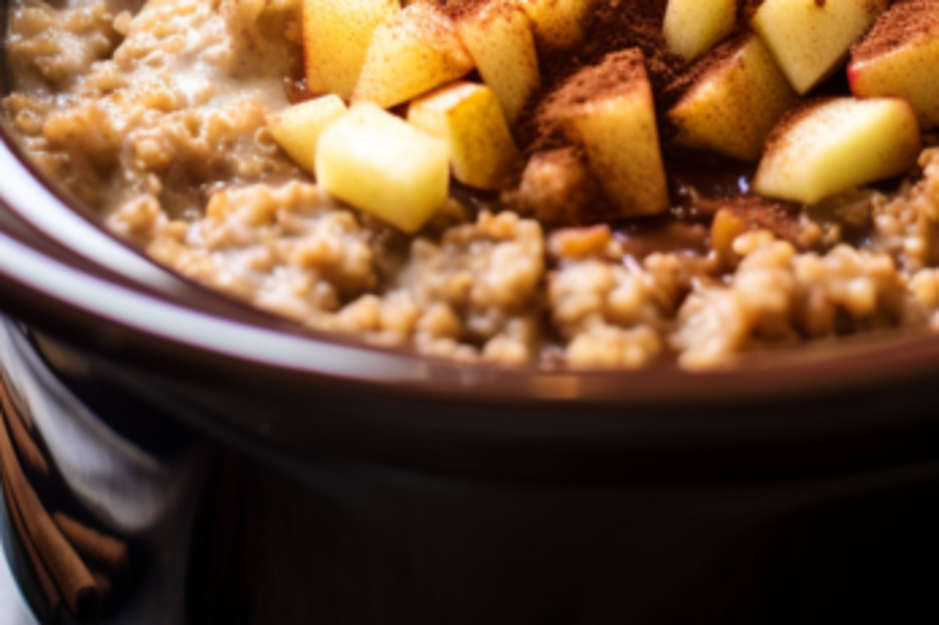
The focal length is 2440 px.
Query: Between the spot at (412, 396) and the spot at (864, 188), how much farther out is the latter? Round it.
Result: About 7cm.
Query: Does the apple cube seen at (837, 147) fall at a range of less than 60cm from the camera?
Result: Yep.
Query: Distance of the spot at (491, 323) from the lens? Round it.
Result: About 31cm.
Query: Report the depth value at the spot at (805, 407). Round it.
Result: About 26cm.
